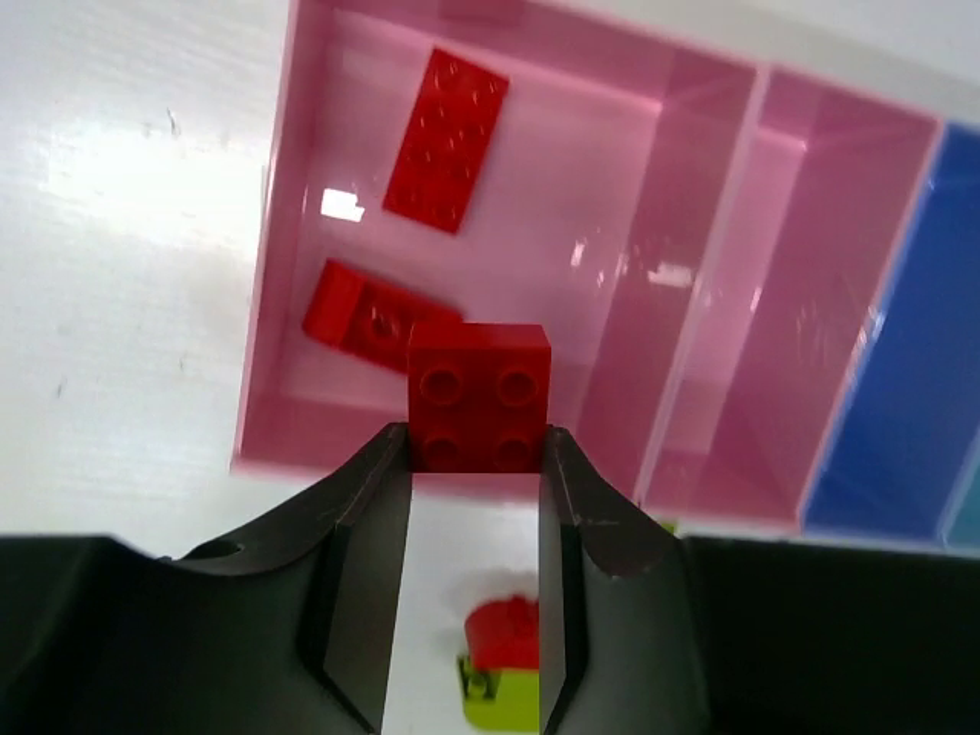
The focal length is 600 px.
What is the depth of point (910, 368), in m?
0.29
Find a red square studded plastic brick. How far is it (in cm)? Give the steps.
Location: (478, 375)
Edge pixels: (476, 472), (480, 325)
Span in the image = √((480 − 476)² + (472 − 325)²) = 147 px
True span ≈ 3.5 cm
Depth = focal length × true span / span in the image = 600 × 3.5 / 147 = 14.3 cm
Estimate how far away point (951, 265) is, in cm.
27.7
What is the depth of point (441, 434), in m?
0.14
